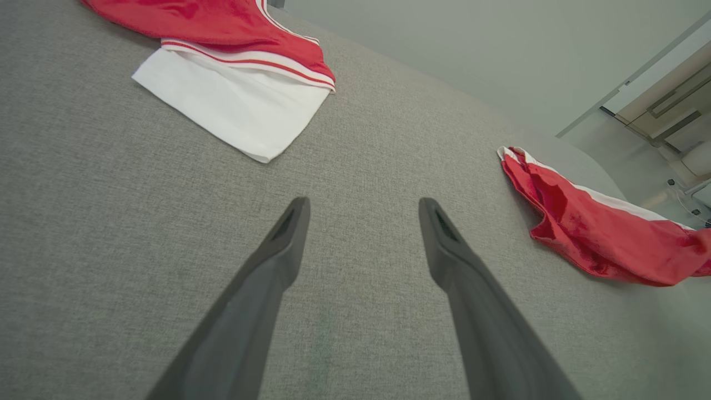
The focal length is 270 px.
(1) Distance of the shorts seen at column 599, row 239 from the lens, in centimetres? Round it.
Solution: Somewhere near 27 cm.
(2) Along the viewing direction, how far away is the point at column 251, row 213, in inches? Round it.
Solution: Depth: 7 in.
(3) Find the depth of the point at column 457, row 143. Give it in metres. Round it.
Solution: 0.32 m or so.
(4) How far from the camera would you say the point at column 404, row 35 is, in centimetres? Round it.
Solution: I'd estimate 66 cm.
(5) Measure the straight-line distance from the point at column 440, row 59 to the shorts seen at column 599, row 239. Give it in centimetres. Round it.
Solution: Best guess: 58 cm.
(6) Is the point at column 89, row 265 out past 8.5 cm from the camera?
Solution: Yes.
